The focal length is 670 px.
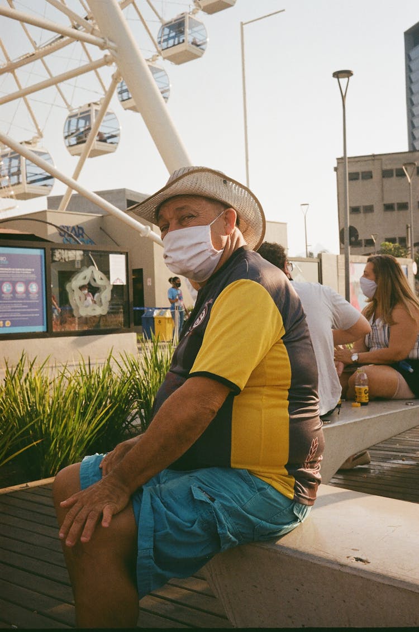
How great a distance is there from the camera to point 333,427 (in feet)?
12.8

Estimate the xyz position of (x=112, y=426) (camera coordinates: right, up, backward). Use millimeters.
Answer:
(-786, -892, -5410)

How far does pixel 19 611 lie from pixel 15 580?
12.0 inches

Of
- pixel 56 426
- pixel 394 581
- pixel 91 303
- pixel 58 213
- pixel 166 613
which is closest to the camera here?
pixel 394 581

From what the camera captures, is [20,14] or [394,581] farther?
[20,14]

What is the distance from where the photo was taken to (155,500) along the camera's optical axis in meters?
1.85

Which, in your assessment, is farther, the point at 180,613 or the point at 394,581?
the point at 180,613

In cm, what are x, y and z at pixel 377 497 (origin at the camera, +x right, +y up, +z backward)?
(65, -70, -259)

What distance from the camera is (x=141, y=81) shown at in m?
11.5

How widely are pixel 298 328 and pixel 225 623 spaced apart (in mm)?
1346

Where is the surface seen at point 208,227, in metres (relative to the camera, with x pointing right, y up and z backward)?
(0.00, 0.31, -2.38)

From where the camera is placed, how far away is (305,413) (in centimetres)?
203

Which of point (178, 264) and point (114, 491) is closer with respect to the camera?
point (114, 491)

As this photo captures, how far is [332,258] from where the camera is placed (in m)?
31.2

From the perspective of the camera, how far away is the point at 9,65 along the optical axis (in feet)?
87.2

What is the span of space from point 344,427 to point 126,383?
2272 mm

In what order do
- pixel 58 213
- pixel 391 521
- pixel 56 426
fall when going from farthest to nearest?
pixel 58 213, pixel 56 426, pixel 391 521

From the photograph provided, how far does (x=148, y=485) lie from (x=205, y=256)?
0.80m

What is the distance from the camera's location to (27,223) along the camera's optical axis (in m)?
32.1

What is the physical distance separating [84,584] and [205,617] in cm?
115

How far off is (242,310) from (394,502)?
3.69 feet

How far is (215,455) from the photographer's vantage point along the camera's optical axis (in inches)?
77.5

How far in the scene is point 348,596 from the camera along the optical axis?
187 cm
